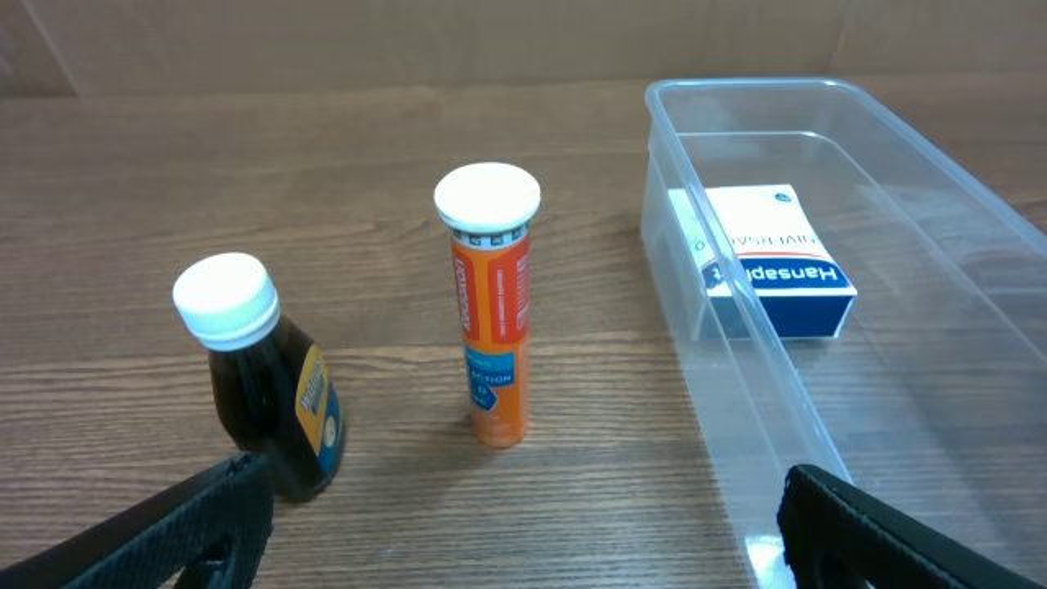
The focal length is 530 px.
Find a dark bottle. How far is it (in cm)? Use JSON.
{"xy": [278, 406], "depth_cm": 19.6}
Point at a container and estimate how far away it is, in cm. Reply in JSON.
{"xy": [903, 403], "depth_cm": 27.3}
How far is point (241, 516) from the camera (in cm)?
8.6
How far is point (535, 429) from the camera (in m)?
0.263
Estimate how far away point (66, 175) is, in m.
0.437
